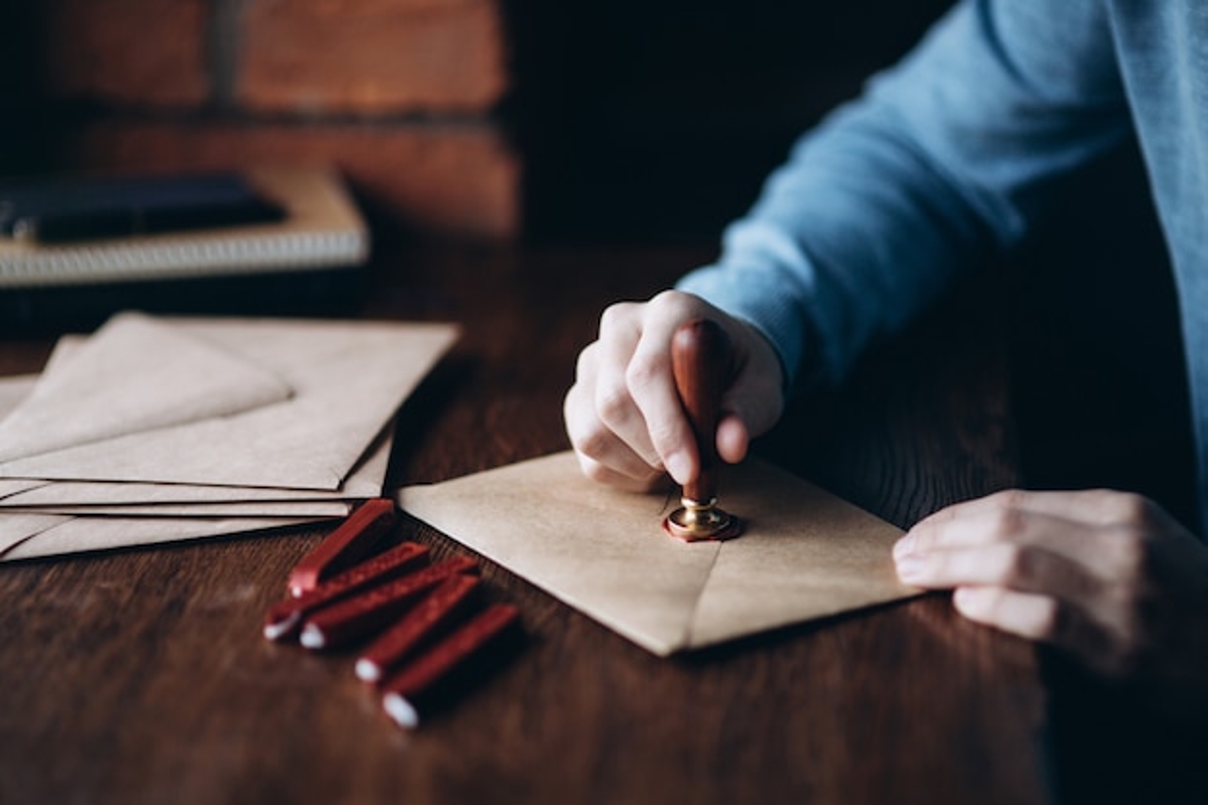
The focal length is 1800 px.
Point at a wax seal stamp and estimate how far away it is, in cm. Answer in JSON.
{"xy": [703, 417], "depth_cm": 71.0}
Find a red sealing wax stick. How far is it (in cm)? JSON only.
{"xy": [377, 605], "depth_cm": 65.1}
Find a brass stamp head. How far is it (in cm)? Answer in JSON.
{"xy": [701, 522], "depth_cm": 71.8}
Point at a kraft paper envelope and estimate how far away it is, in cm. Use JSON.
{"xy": [660, 568], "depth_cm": 68.5}
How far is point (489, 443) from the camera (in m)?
0.820
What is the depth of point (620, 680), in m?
0.622
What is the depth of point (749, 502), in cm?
74.6
